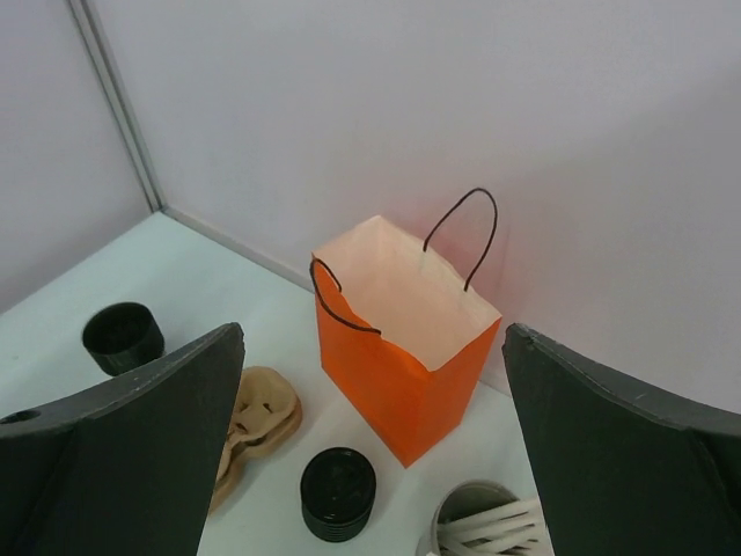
**What is the Euclidean distance from the gripper fingertips to the handle seen at (477, 190)?**
43.1 cm.

**Horizontal alignment with the orange bag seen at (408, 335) requires moving which way, left or right?**
Right.

**How far should the end effector advance along its axis to be level with the orange bag?**
21.0 cm.

